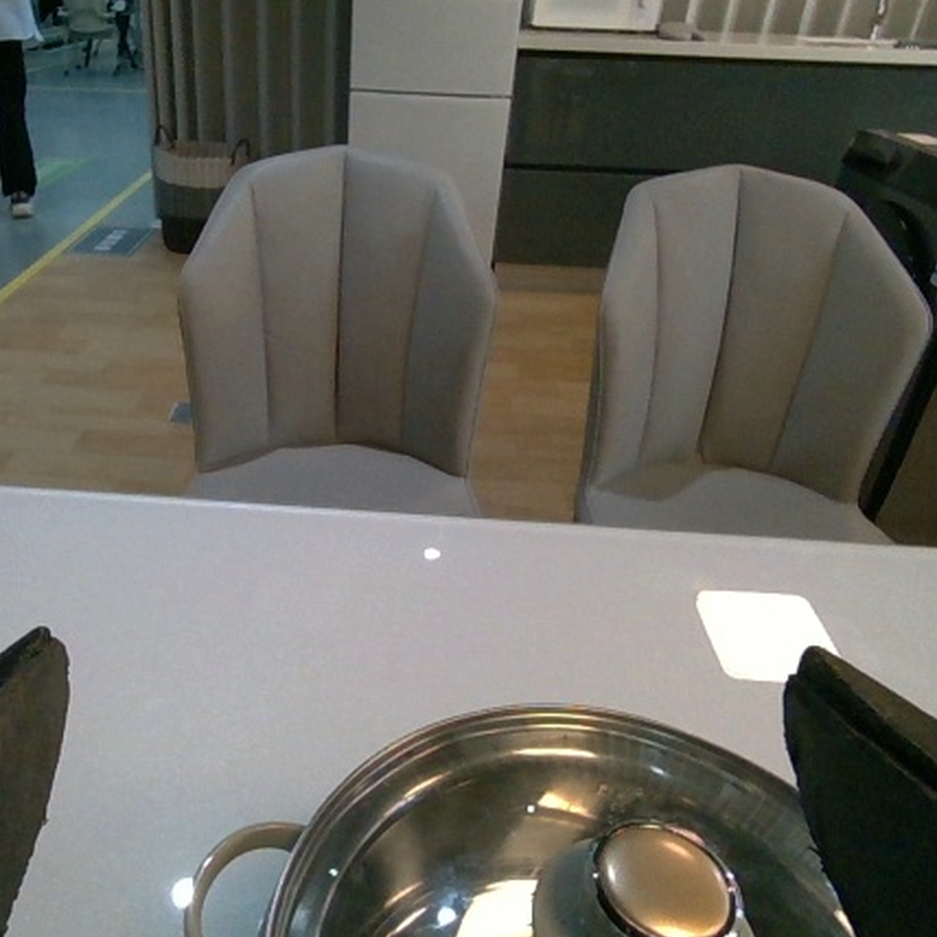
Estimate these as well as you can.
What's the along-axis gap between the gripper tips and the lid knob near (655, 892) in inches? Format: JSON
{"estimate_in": 3.6}
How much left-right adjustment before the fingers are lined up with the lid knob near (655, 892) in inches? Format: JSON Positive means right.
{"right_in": 3.5}
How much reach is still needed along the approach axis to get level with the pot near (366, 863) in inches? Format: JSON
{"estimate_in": 6.0}
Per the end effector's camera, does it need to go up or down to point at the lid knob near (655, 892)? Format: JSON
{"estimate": "down"}
